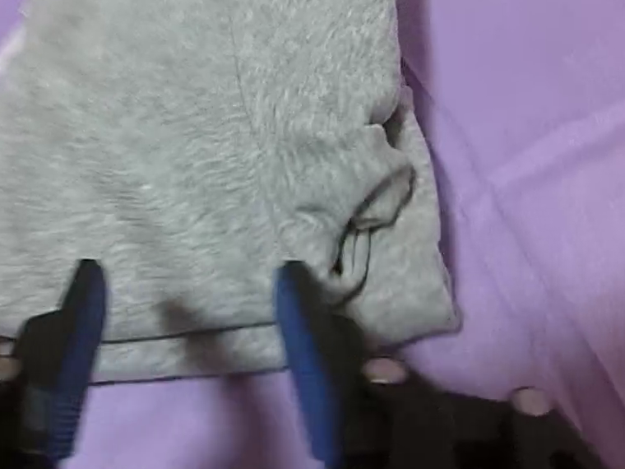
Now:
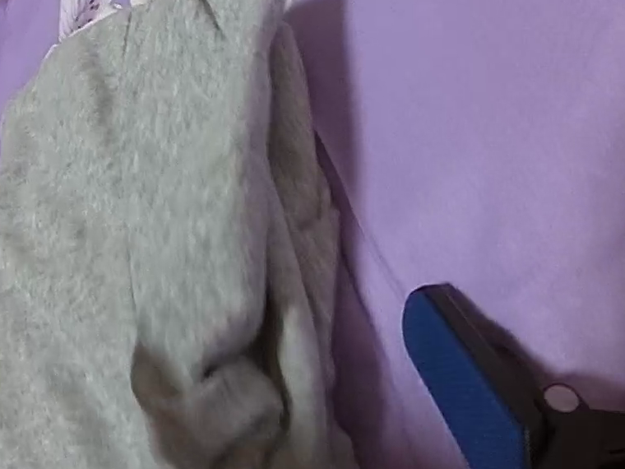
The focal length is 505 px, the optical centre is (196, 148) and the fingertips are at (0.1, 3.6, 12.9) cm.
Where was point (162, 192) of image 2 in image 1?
[281, 36]
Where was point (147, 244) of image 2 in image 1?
[264, 67]
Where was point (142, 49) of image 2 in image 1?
out of view
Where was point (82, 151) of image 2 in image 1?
[181, 4]
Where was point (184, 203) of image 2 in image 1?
[317, 36]
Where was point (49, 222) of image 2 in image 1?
[125, 53]
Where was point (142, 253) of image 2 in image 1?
[257, 72]
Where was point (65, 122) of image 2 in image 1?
out of view
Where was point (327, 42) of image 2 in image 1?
out of view
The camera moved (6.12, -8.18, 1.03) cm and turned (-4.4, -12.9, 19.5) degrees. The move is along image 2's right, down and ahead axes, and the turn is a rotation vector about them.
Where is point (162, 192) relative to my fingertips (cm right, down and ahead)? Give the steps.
In image 1: (281, 36)
Lens distortion: small
Without the rotation = (281, 36) rotated by (4.4, 12.9, -19.5) degrees = (352, -57)
Parallax in y = -57 - 192 = -249 px
Pixels from centre = -57 - 148 = -205 px
Depth = (focal length * move down - pixels from centre * move ahead) / parallax = (505 * (-8.18) - (-205) * 1.03) / (-249) = (-4130.9 - (-211.15)) / (-249) = -3919.75 / (-249) = 15.7 cm
Right of the camera = (x - centre x) * depth / focal length = (162 - 196) * 15.7 / 505 = -1.1 cm
Down from the camera = (y - centre y) * depth / focal length = (192 - 148) * 15.7 / 505 = 1.4 cm
From the fingertips = (right, down, depth) - fingertips = (-1.1, 1.4, 15.7) - (0.1, 3.6, 12.9) = (-1.2, -2.2, 2.8) cm
Would closing now pinch that exact spot? no
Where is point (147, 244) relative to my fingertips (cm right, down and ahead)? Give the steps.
In image 1: (264, 67)
Lens distortion: small
Without the rotation = (264, 67) rotated by (4.4, 12.9, -19.5) degrees = (345, -18)
Parallax in y = -18 - 244 = -262 px
Pixels from centre = -18 - 148 = -166 px
Depth = (focal length * move down - pixels from centre * move ahead) / parallax = (505 * (-8.18) - (-166) * 1.03) / (-262) = (-4130.9 - (-170.98)) / (-262) = -3959.92 / (-262) = 15.1 cm
Right of the camera = (x - centre x) * depth / focal length = (147 - 196) * 15.1 / 505 = -1.5 cm
Down from the camera = (y - centre y) * depth / focal length = (244 - 148) * 15.1 / 505 = 2.9 cm
From the fingertips = (right, down, depth) - fingertips = (-1.5, 2.9, 15.1) - (0.1, 3.6, 12.9) = (-1.6, -0.7, 2.2) cm
Would closing now pinch that exact spot? no
